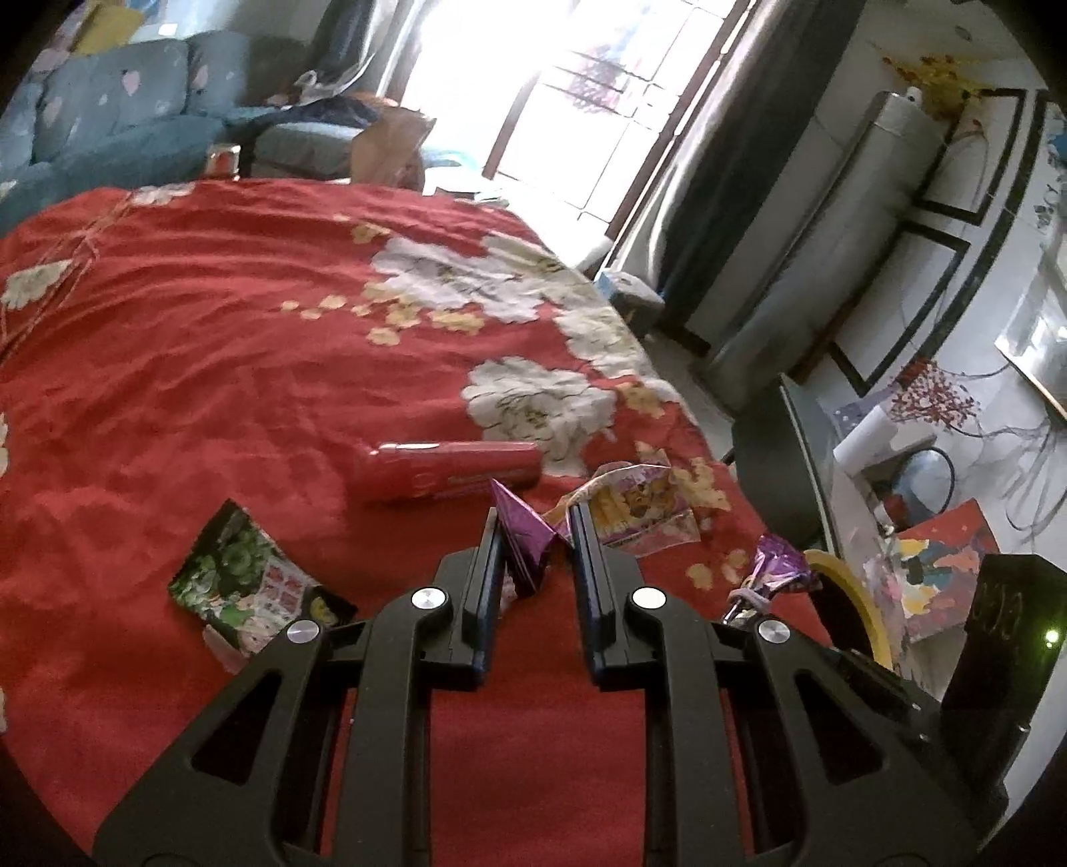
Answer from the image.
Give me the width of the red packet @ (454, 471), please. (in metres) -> about 0.026 metres
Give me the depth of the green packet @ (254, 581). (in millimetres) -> about 119 millimetres
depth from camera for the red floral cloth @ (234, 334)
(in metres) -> about 0.200 metres
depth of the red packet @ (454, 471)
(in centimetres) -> about 18.4 centimetres
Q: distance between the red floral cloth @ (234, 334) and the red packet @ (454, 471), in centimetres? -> about 16.8 centimetres
